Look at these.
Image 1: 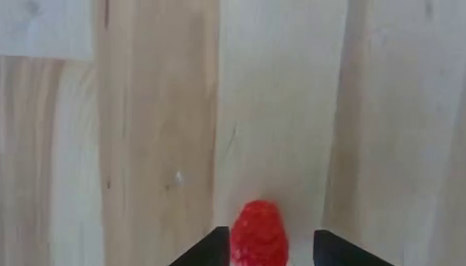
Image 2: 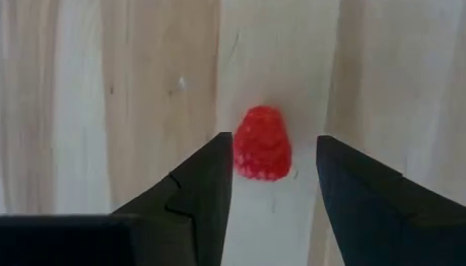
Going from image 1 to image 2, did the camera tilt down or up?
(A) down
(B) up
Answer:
A
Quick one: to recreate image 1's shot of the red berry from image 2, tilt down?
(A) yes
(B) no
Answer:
B
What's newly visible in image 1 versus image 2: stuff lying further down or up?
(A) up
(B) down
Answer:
A
